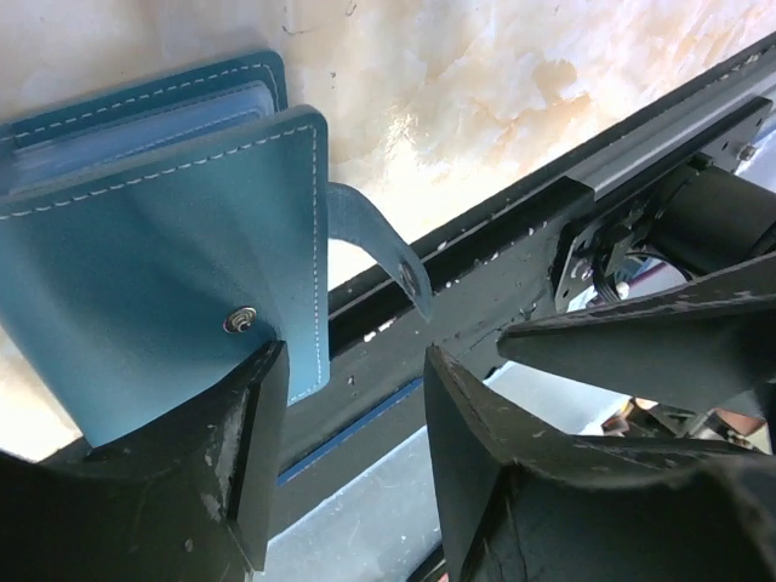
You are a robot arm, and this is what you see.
Operator: how far sideways is the card holder near <130, 215> from the tool tip
A rough figure will do.
Robot: 4 centimetres left
